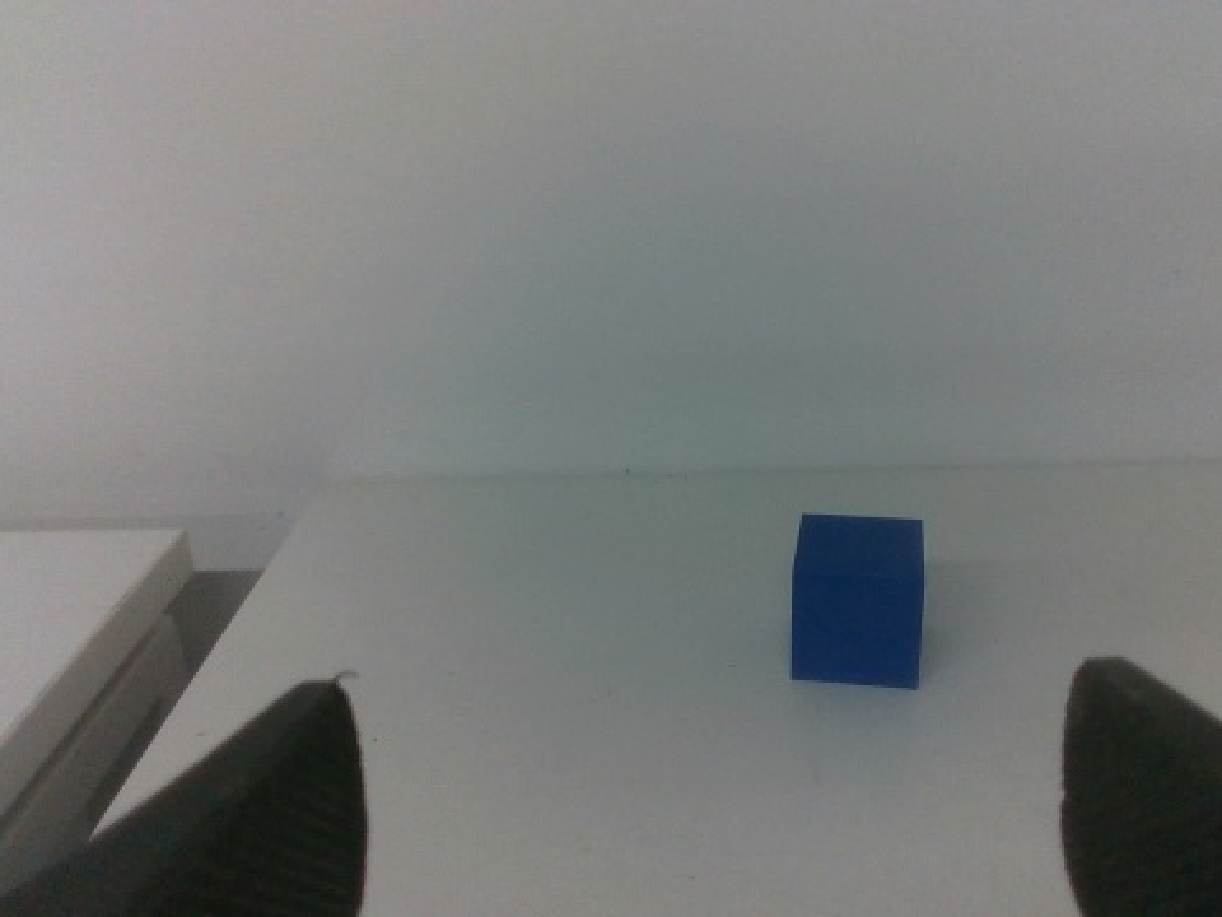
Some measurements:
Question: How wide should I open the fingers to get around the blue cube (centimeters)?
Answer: Roughly 4.9cm

